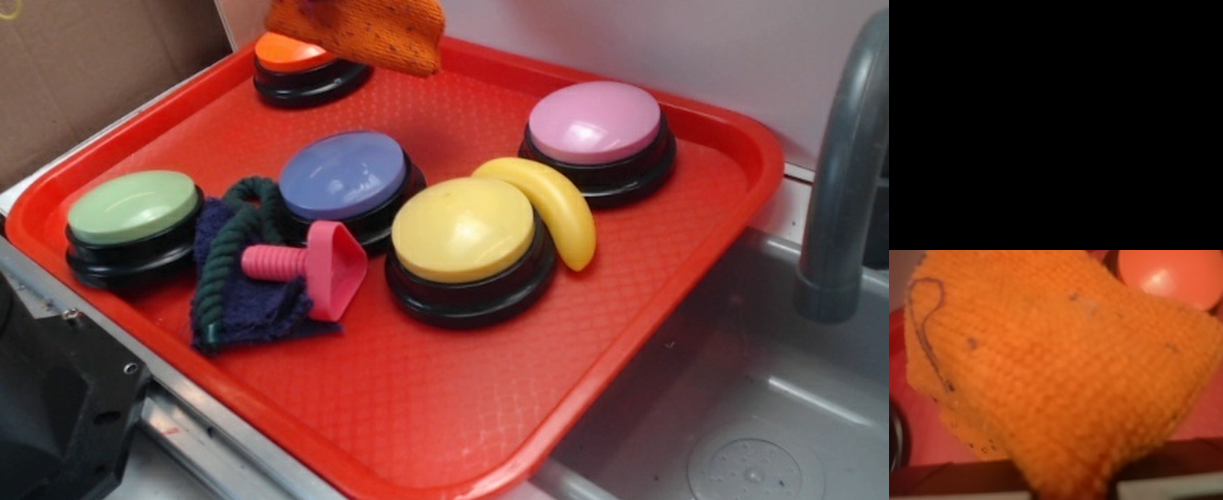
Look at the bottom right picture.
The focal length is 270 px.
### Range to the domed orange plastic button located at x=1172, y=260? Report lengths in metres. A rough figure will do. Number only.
0.16

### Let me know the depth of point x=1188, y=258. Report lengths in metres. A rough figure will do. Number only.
0.16

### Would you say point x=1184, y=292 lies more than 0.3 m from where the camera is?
No

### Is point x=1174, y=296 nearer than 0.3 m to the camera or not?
Yes

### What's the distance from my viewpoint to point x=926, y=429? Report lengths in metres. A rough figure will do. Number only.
0.18

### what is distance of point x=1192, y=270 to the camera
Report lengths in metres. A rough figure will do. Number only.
0.16

